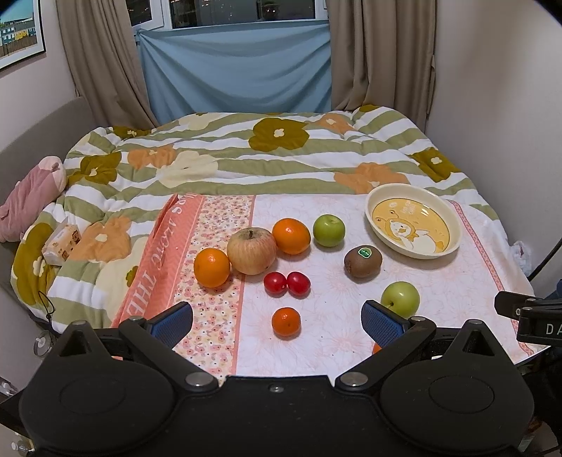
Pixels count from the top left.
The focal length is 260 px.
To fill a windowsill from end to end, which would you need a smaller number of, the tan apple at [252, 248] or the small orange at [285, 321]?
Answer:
the tan apple
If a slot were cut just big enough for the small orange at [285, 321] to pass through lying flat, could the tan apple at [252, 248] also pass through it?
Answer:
no
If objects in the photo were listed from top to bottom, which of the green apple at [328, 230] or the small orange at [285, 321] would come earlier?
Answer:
the green apple
